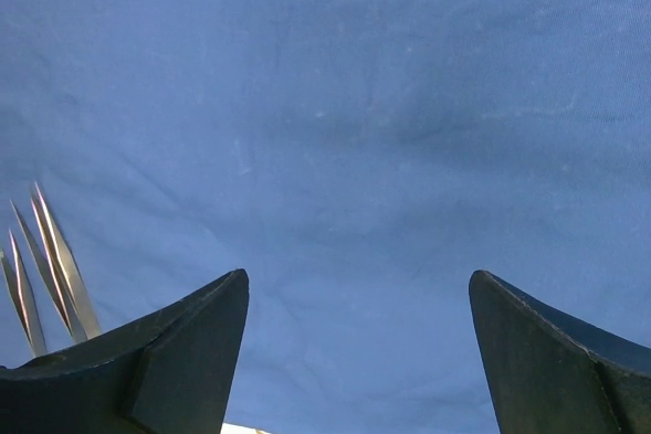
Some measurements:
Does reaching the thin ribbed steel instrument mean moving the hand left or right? Left, that's it.
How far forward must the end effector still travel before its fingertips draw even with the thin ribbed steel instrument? Around 0.095 m to go.
